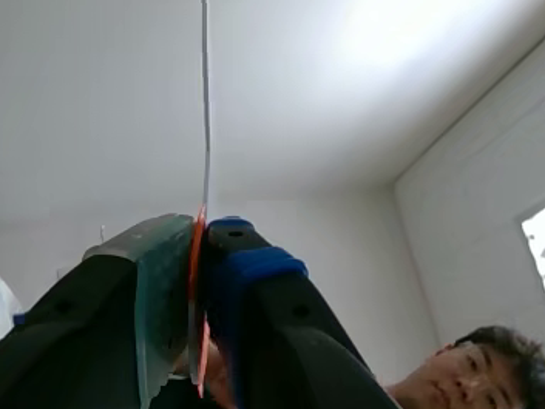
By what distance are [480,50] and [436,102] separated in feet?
0.98

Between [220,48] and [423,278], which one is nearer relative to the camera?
[220,48]

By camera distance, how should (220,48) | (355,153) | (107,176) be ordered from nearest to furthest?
1. (220,48)
2. (107,176)
3. (355,153)

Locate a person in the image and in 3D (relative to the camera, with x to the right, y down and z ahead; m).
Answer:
(471,395), at (0.266, 0.256, 0.805)

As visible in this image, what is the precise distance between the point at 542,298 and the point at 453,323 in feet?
1.79

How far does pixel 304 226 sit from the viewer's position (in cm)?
267.6

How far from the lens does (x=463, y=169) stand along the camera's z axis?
232.1 centimetres

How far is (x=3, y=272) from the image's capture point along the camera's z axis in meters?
2.34

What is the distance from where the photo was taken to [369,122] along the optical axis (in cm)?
218.0

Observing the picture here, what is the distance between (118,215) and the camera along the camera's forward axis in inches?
96.49

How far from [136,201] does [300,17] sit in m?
1.12

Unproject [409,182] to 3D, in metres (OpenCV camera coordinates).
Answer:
(0.600, -0.094, 2.671)

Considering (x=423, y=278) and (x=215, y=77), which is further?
(x=423, y=278)

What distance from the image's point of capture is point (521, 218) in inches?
81.43

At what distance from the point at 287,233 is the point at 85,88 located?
49.71 inches

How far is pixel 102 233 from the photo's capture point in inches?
96.94

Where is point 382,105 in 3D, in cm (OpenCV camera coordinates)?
(37.2, -33.6, 208.3)

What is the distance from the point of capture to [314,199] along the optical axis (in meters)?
2.72
